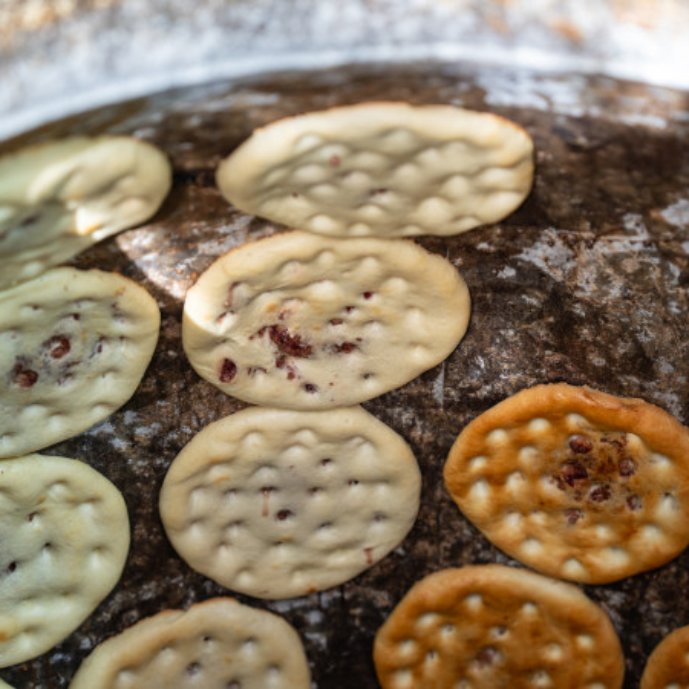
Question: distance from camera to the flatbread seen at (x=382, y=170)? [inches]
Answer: 17.5 inches.

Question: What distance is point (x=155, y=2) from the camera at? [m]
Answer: 0.491 metres.

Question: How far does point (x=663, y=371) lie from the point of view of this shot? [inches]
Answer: 15.3 inches.

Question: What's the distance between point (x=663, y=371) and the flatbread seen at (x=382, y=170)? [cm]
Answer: 12.9 centimetres.

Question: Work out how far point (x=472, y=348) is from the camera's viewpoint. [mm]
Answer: 391 millimetres.

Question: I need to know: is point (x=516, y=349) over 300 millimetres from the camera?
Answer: Yes.

